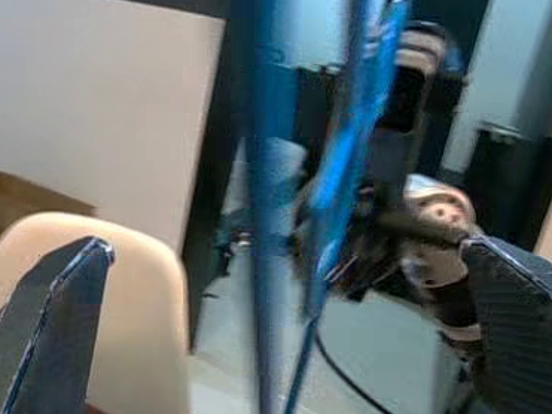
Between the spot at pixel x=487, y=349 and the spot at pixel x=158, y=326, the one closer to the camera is the spot at pixel x=487, y=349.
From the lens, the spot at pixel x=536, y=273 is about 9.3 cm away.
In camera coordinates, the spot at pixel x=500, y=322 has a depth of 9.8 cm.
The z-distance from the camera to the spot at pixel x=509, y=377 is 9.5 cm.
